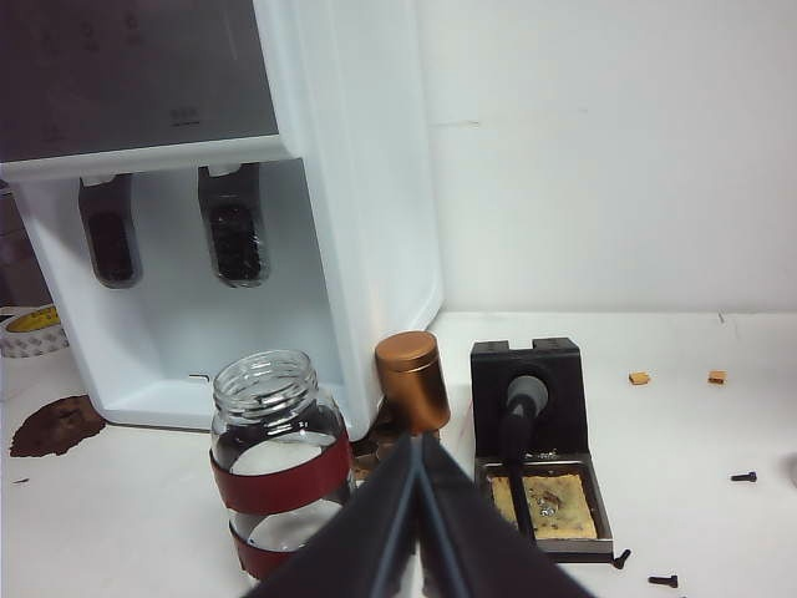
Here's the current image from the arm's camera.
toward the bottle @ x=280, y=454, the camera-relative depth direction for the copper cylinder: closer
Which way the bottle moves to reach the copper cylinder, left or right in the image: right.
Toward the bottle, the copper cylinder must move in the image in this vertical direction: down.
